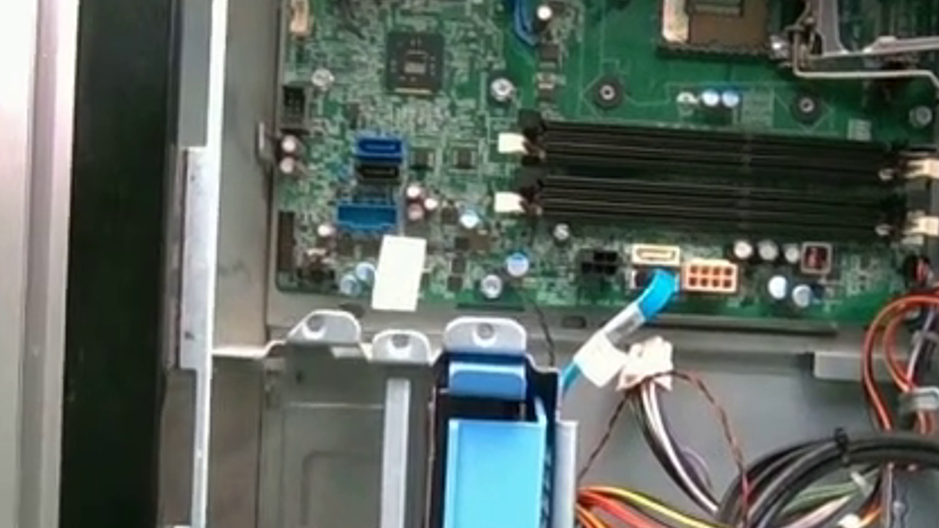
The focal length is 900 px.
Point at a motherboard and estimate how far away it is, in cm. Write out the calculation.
Pixel: (547, 34)
Endpoints: (284, 46), (922, 75)
Size in pixels = √((922 - 284)² + (75 - 46)²) = 639 px
Real size ≈ 22.9 cm
Depth = focal length · real size / size in pixels = 900 · 22.9 / 639 = 32.3 cm
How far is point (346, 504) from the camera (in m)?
0.34
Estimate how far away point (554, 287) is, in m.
0.33
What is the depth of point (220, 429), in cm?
28.5
